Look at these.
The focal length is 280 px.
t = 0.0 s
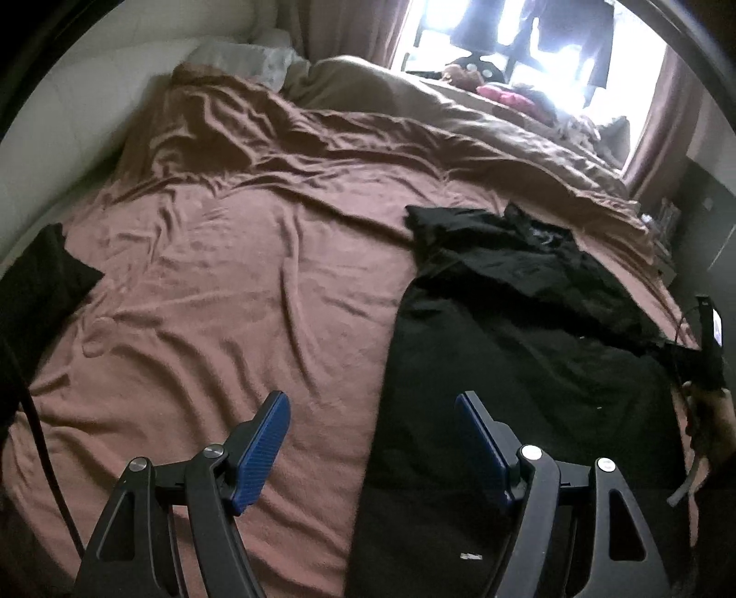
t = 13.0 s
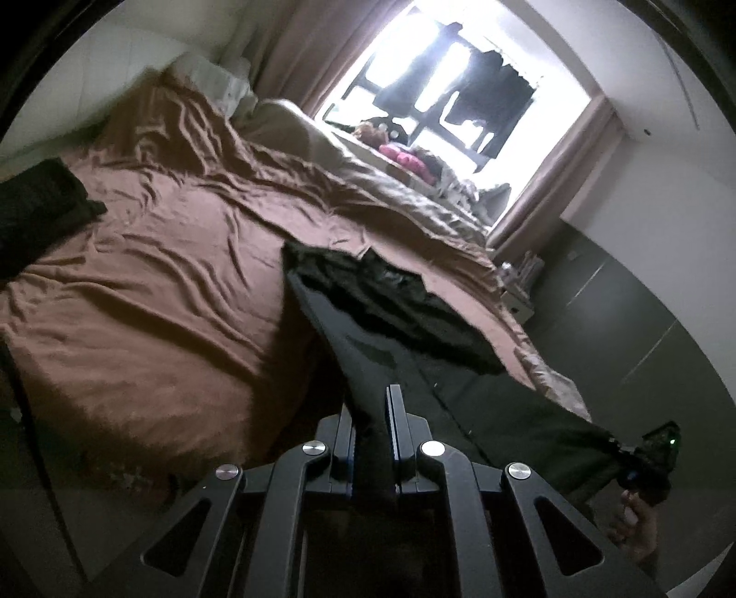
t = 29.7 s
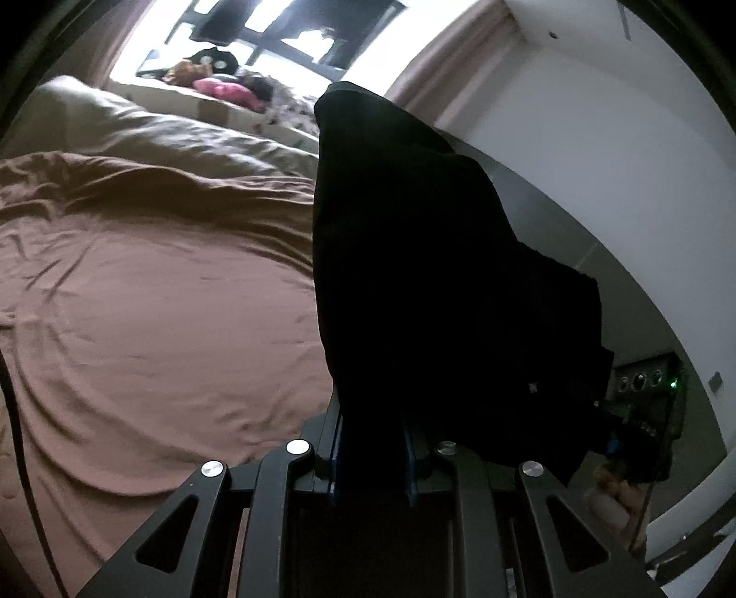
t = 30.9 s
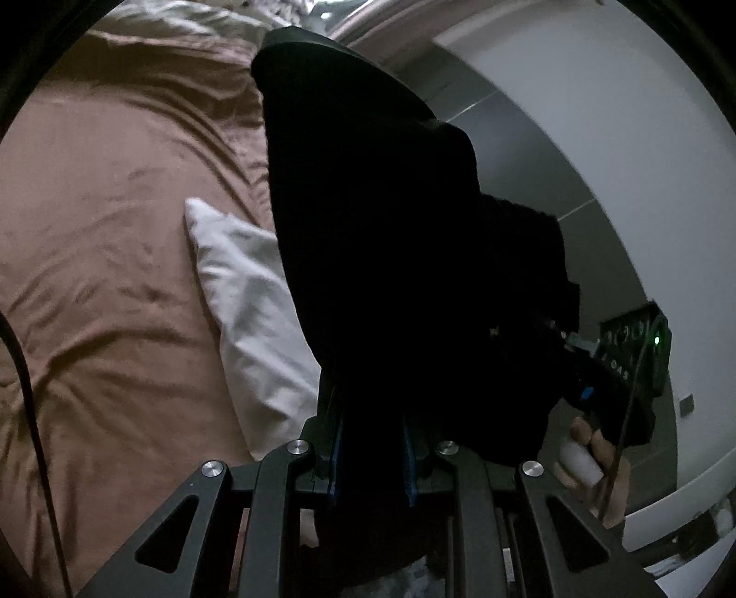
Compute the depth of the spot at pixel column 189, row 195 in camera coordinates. About 0.296 m from the camera.
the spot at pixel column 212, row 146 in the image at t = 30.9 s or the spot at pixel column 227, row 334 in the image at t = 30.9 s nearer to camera The spot at pixel column 227, row 334 in the image at t = 30.9 s is closer to the camera.
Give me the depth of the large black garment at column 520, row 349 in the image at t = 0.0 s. About 0.261 m.
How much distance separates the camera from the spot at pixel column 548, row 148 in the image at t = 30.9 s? Roughly 0.840 m from the viewpoint.
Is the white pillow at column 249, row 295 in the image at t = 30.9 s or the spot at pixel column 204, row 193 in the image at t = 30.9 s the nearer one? Looks like the white pillow at column 249, row 295 in the image at t = 30.9 s.
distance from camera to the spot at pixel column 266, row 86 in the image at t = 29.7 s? I'd estimate 1.064 m.
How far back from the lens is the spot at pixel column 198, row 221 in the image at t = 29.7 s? Maybe 0.542 m.
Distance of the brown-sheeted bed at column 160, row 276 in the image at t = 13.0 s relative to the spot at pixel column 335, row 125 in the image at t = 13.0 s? 1.947 m or so.
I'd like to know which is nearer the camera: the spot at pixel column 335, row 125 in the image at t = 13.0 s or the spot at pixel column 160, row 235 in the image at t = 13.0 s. It's the spot at pixel column 160, row 235 in the image at t = 13.0 s.
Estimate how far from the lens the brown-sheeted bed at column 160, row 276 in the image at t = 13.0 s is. Roughly 0.288 m from the viewpoint.
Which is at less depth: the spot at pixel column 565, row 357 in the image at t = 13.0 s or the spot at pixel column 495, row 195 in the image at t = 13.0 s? The spot at pixel column 565, row 357 in the image at t = 13.0 s is in front.
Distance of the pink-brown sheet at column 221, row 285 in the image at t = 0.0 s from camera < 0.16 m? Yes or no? No.
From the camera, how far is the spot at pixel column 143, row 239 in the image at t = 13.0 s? Somewhere near 0.305 m.
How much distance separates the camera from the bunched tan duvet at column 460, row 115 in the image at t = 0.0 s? Maybe 0.753 m.
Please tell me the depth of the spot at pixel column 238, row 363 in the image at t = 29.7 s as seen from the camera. It's about 0.385 m away.
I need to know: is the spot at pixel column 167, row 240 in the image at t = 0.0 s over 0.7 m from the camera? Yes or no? No.
